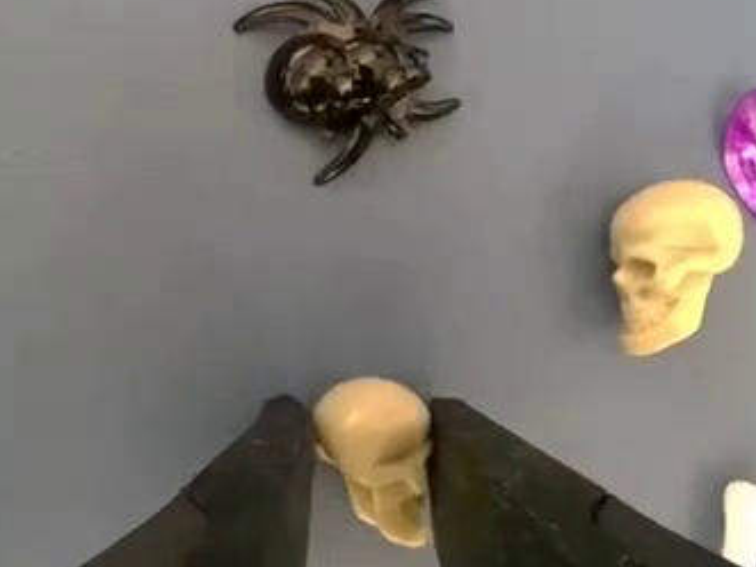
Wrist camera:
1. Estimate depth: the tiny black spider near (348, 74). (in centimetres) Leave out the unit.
10.1
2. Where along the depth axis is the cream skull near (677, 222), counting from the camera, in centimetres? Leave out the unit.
9.9
